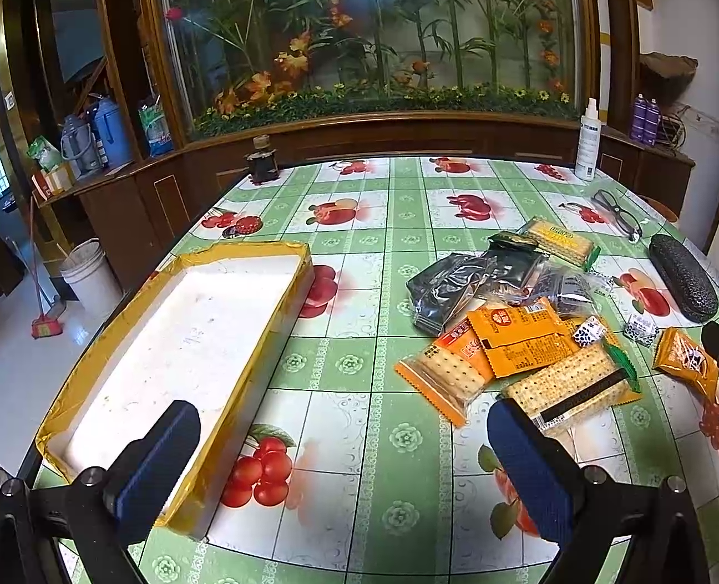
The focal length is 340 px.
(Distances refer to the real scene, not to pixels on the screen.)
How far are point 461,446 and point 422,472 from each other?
33 millimetres

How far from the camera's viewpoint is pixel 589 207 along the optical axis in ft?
1.558

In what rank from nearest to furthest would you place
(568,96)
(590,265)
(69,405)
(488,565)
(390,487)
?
1. (488,565)
2. (390,487)
3. (69,405)
4. (590,265)
5. (568,96)

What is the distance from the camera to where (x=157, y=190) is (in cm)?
128.9

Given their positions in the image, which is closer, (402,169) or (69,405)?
(69,405)

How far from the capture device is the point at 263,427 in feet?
0.771

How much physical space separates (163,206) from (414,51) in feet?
4.138

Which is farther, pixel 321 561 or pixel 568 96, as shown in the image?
pixel 568 96

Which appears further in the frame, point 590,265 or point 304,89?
point 304,89

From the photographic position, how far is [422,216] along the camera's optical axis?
0.467 m

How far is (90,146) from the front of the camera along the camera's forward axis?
1147 millimetres

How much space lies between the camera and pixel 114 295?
62.98 inches

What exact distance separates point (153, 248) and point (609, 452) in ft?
5.667

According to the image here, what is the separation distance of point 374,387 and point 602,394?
172 millimetres

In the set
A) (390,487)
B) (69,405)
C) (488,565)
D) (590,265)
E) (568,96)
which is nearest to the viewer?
(488,565)

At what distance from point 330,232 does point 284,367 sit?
0.228m

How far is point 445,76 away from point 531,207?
99.0cm

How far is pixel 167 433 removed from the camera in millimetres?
79

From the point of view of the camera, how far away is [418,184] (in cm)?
56.3

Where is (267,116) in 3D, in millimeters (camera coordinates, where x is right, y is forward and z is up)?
(-364, 1229, 717)

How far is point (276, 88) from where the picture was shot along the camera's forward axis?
3.826ft

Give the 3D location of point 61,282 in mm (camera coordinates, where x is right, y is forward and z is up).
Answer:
(-2007, 1661, 88)

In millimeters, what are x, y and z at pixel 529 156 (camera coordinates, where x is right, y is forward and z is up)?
(713, 1223, 566)
